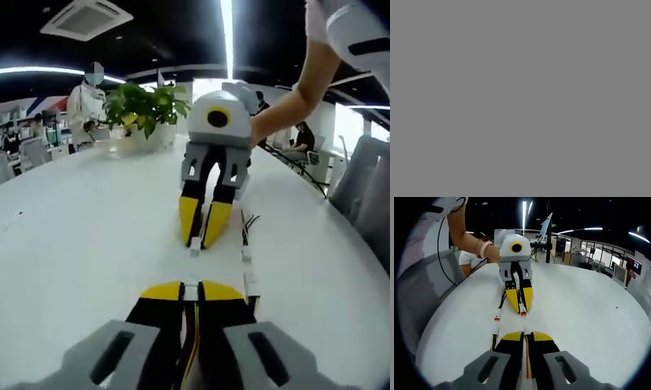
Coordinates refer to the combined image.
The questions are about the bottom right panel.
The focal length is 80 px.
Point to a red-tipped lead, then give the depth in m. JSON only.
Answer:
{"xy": [497, 317], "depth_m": 0.146}

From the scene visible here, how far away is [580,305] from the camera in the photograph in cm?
18.5

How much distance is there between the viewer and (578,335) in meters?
0.12

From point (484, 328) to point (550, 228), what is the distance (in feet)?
2.48

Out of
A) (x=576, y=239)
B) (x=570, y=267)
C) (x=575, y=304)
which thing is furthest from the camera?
(x=576, y=239)

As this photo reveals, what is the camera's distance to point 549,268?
0.46 m

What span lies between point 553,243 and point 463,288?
6.04 m

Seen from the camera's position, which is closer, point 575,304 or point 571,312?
point 571,312

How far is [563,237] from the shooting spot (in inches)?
186.50

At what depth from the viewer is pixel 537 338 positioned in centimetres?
8.7

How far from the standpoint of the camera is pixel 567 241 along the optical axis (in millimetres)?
4702

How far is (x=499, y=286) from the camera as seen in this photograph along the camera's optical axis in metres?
0.25

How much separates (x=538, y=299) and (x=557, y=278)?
0.595ft

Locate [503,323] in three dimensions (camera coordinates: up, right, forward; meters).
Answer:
(-0.051, -0.038, 0.142)

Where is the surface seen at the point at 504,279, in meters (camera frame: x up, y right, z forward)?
(0.034, -0.046, 0.182)

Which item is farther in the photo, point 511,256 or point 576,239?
point 576,239

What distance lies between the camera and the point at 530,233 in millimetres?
4959

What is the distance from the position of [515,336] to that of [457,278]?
33.5 cm
